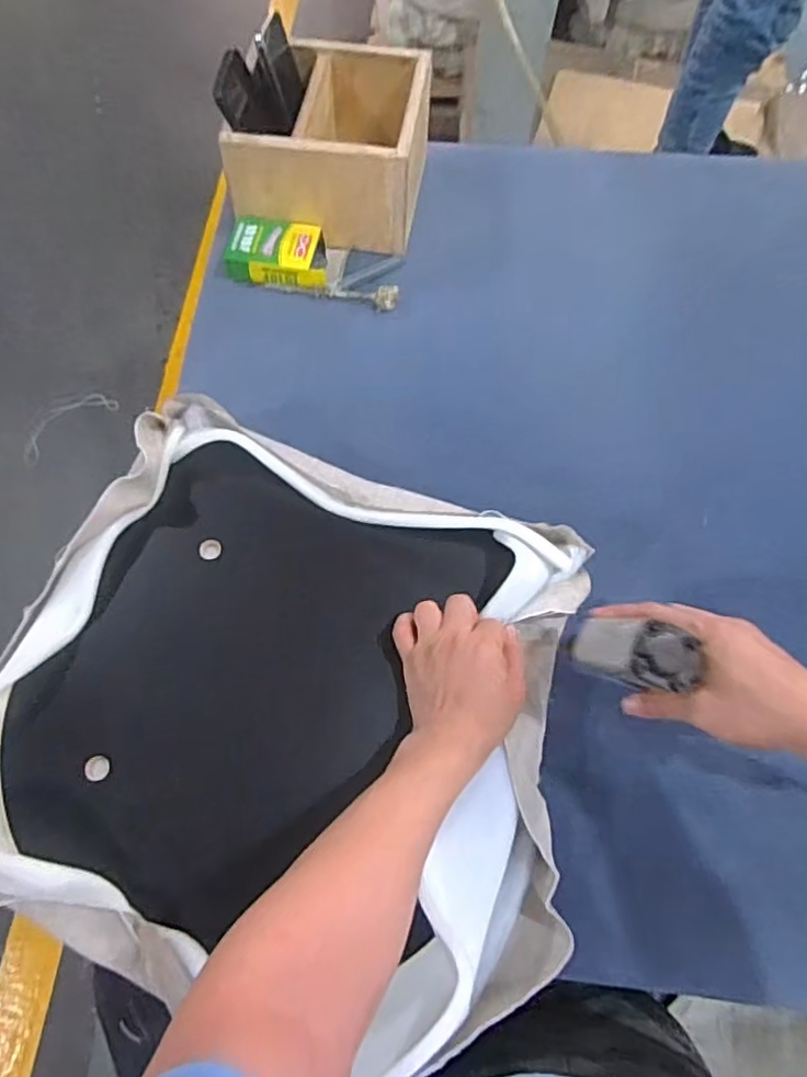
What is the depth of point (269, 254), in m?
0.808
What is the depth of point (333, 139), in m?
0.760
